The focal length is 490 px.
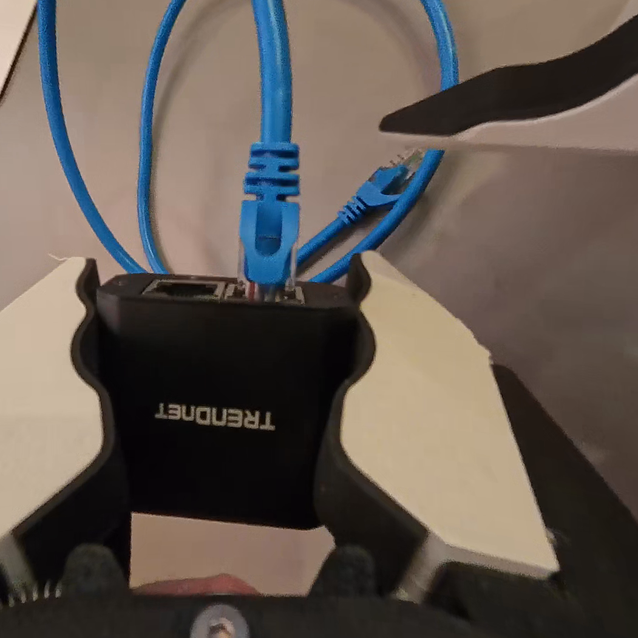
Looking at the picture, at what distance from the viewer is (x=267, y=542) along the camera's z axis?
0.23 m

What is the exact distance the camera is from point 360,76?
208mm

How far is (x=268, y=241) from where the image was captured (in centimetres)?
9.6

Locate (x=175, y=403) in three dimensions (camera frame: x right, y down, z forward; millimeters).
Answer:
(-31, 18, 98)

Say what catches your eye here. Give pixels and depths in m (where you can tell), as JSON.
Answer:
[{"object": "grey table", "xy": [587, 313], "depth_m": 0.189}, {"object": "free plug", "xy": [385, 184], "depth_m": 0.199}, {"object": "blue cord", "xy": [272, 67]}, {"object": "black switch", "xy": [221, 401], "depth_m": 0.099}]

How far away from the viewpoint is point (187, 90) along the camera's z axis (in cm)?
23.3

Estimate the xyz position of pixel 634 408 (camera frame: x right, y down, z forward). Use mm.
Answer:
(98, 29, 186)

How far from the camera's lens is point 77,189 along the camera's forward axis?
192 millimetres

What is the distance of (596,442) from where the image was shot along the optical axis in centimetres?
19.0

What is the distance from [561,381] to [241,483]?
13.3 cm

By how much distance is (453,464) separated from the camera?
3.03 inches

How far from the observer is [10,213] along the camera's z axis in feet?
0.91
